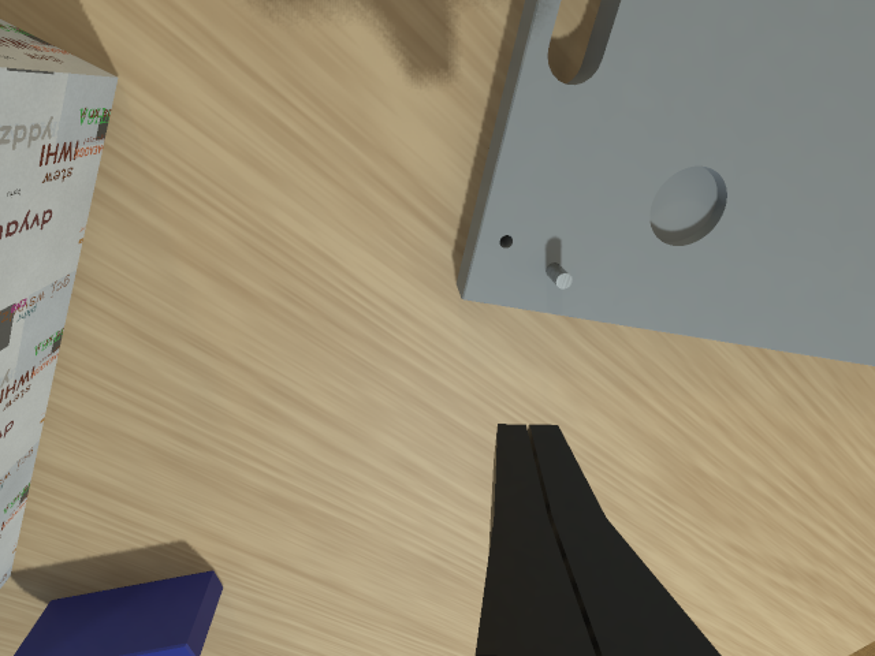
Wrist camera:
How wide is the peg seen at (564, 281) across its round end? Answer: 5mm
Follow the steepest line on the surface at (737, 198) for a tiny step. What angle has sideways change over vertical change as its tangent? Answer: 90 degrees
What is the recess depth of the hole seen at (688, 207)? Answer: 5mm
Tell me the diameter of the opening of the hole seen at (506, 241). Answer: 4mm
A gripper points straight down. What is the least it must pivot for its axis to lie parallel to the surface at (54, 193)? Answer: 0 degrees
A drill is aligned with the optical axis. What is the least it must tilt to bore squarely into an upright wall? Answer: 63 degrees
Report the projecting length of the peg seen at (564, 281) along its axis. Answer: 10mm
